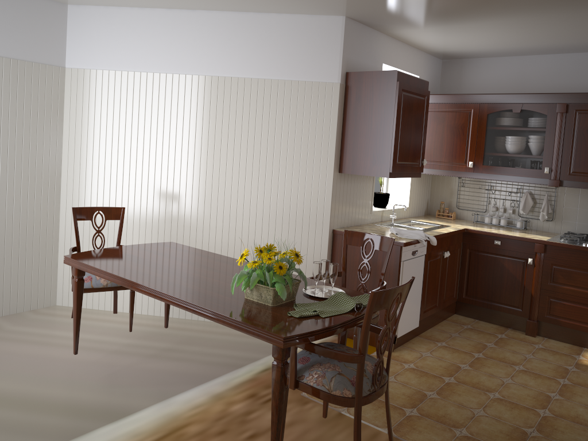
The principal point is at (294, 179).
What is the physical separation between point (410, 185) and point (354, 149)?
1.33 m

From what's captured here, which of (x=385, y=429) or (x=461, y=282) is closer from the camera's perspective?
(x=385, y=429)

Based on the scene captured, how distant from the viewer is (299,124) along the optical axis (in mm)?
3908

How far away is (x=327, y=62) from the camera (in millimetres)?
3869

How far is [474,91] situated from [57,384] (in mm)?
4378

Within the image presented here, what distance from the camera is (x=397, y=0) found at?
3.35m

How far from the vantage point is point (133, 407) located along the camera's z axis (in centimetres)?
270

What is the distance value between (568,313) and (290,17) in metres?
3.22

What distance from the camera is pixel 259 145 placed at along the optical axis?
395cm

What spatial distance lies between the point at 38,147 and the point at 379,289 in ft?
9.41

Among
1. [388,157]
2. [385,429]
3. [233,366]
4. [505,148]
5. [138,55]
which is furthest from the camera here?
[505,148]

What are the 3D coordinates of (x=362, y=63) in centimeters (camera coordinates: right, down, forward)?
(55, -94, 409)

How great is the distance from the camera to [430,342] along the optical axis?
392 cm

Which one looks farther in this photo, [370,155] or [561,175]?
[561,175]

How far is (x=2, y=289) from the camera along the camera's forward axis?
12.7 ft

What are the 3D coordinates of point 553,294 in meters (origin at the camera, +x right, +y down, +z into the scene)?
(2.12, 0.94, 4.15)

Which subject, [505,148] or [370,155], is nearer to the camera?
[370,155]

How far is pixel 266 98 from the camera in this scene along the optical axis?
154 inches

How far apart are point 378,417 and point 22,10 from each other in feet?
12.2

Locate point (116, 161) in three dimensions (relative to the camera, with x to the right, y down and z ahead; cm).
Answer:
(-143, -15, 408)

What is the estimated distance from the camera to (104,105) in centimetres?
406

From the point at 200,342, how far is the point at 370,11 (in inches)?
105

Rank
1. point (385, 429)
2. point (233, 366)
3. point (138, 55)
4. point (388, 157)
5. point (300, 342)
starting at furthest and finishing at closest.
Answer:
point (138, 55), point (388, 157), point (233, 366), point (385, 429), point (300, 342)
